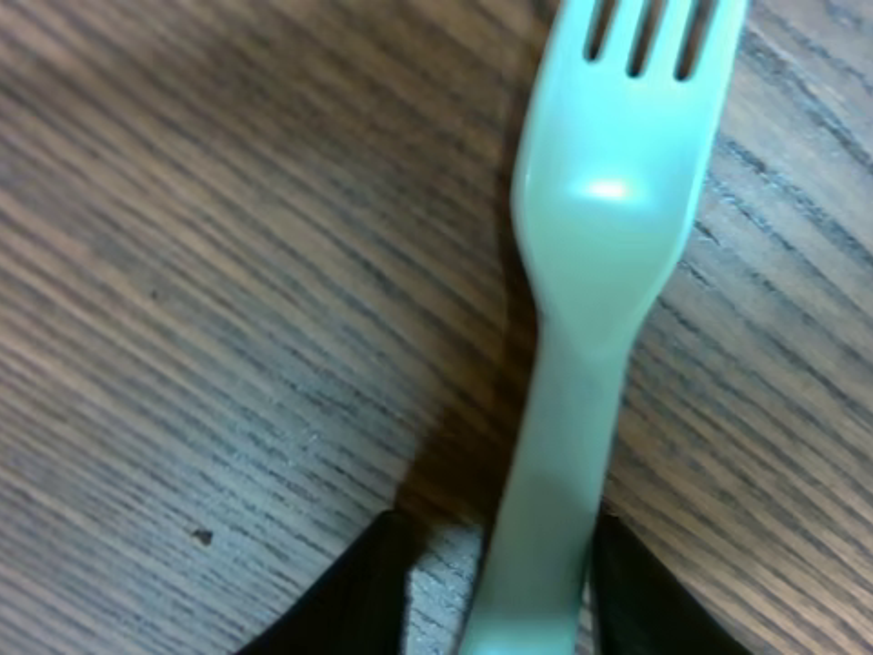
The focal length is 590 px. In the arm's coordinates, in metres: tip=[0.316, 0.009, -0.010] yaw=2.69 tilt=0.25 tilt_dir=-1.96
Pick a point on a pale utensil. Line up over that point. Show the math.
Pale utensil: at (621, 126)
Going straight down, the gripper lands at: (498, 538)
Error right in the picture ≈ 0.017 m
Error up in the picture ≈ 0.063 m
Picture right, in the arm's axes = (cos(yaw), sin(yaw)) = (cos(2.69), sin(2.69)) = (-0.900, 0.436)
Picture up, in the arm's axes = (-sin(yaw), cos(yaw)) = (-0.436, -0.900)
Move = error right * picture right + error up * picture up = 0.017 * (-0.900, 0.436) + 0.063 * (-0.436, -0.900) = (-0.043, -0.049) m
New position = tip + move = (0.316, 0.009) + (-0.043, -0.049) = (0.273, -0.040) m
Length of the move = sqrt((-0.043)^2 + (-0.049)^2) = 0.065 m
Already lined up (within 0.02 m)? 0.065 >= 0.02, so no
